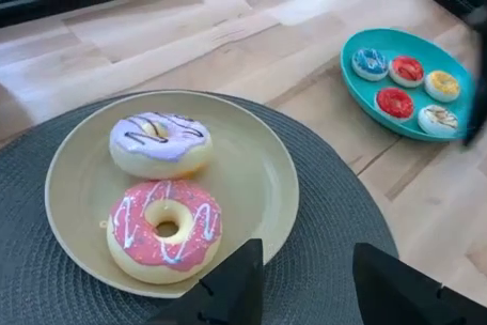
Jaw opening for the pink donut in centimeters? Tell me briefly. About 8.0 cm, judging by the image.
Between the pink donut near (161,260) and the teal plate near (393,42), what's the distance in centimeters? Tell me briefly. About 43.4 cm, straight-line.
Find the depth of the pink donut. Measure in centimeters. Tell me briefly. Maybe 24.0 cm.
Depth to the beige plate near (249,176), please. Measure in centimeters. Tell me briefly. I'd say 32.5 cm.
